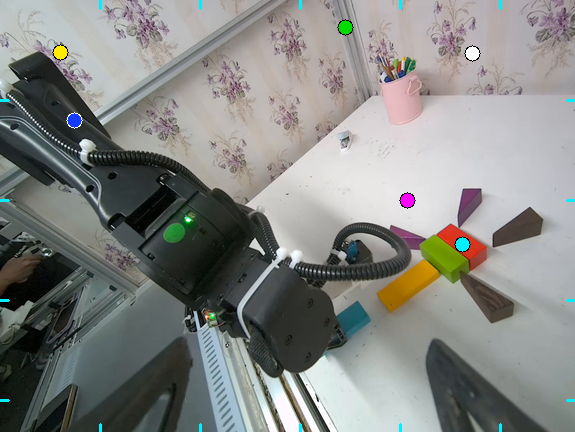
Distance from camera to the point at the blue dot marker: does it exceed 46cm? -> no
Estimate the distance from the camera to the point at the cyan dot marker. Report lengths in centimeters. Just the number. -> 33.2
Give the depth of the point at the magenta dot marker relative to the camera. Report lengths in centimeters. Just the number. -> 47.1
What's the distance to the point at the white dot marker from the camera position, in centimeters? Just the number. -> 57.5
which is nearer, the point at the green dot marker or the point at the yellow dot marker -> point at the yellow dot marker
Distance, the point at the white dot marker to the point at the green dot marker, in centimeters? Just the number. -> 39.8
